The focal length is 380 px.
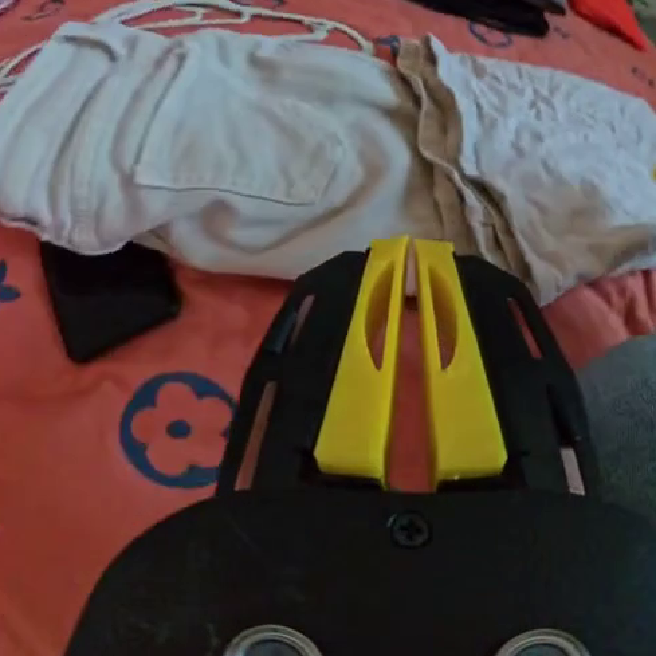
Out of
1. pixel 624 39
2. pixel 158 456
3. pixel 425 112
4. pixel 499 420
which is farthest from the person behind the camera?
pixel 624 39

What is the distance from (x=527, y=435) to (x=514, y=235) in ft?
0.654

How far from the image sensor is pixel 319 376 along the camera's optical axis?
3.24 inches

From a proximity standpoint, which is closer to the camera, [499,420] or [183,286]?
[499,420]

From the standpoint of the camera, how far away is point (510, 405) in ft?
0.230

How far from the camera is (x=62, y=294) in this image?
212mm

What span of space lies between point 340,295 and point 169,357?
0.149 m

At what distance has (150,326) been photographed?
0.701ft

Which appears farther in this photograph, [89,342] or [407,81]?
[407,81]

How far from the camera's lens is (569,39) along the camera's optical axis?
0.386 m

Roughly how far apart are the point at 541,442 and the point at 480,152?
0.246m

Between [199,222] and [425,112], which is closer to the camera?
[199,222]

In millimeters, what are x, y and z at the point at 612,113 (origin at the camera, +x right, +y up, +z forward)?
(275, 199, 255)

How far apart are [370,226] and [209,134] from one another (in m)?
0.110

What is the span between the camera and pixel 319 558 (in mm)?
53

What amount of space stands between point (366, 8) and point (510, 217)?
0.324 meters

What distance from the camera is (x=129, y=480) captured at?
7.21 inches

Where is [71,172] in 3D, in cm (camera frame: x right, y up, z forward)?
(-13.8, 7.1, 16.4)

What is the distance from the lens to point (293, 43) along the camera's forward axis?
25.0cm

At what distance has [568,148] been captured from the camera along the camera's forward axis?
0.244 m

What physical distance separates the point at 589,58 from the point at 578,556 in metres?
0.648

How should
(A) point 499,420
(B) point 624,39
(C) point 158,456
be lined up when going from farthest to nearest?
1. (B) point 624,39
2. (C) point 158,456
3. (A) point 499,420

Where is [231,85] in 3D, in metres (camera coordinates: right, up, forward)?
(-0.072, 0.158, 0.218)
